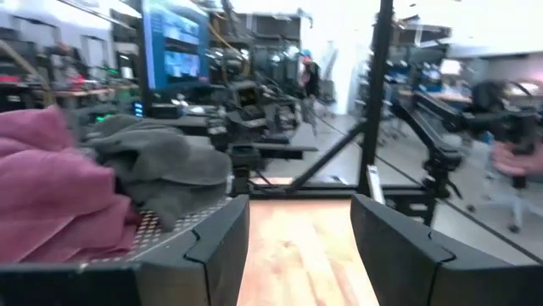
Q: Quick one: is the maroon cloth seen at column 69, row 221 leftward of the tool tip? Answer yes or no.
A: yes
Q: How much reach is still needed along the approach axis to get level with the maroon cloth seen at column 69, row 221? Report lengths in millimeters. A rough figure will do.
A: 135 millimetres
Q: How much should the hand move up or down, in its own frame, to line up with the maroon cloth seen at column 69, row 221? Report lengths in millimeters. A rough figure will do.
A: down: 99 millimetres
